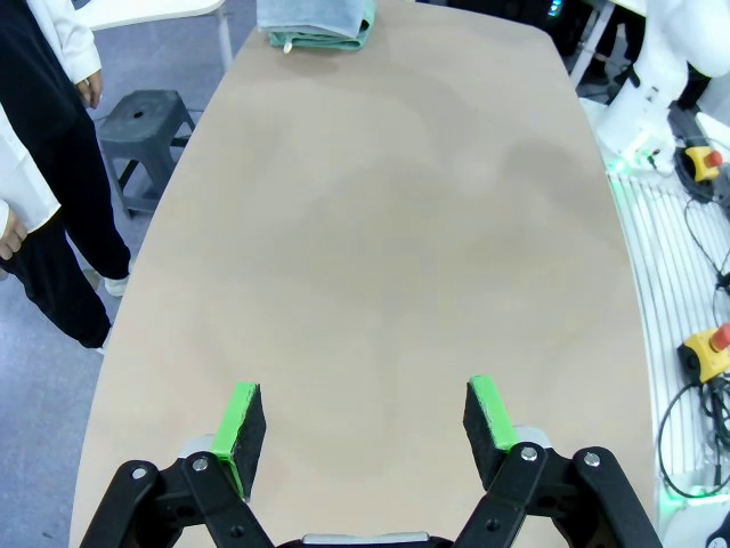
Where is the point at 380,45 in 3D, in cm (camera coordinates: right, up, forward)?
(2.8, 41.0, 63.6)

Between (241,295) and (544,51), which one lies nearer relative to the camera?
(241,295)

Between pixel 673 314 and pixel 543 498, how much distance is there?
0.715m

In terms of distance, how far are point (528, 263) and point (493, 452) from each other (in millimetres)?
386

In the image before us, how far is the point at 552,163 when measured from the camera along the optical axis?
531mm

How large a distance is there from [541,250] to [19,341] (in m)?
1.761

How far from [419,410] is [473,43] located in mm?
656

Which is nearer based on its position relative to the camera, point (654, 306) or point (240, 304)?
point (240, 304)

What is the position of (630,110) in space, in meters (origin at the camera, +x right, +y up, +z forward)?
(0.543, 0.350, 0.669)

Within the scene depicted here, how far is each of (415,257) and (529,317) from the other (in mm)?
140

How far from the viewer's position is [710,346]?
1.636ft

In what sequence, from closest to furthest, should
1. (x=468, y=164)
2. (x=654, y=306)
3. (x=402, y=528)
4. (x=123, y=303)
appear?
(x=402, y=528) < (x=123, y=303) < (x=468, y=164) < (x=654, y=306)

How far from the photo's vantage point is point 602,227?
19.14 inches

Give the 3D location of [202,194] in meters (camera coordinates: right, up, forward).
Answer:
(-0.195, 0.105, 0.466)

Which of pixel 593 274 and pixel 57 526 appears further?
pixel 57 526

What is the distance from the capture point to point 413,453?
0.349 meters

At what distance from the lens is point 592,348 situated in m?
0.406

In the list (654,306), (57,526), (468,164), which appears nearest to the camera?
(468,164)

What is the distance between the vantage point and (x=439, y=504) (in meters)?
0.328

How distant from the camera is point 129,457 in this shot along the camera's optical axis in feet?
1.062

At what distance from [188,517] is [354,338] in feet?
1.015

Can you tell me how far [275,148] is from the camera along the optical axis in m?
0.504

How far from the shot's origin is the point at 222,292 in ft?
1.339
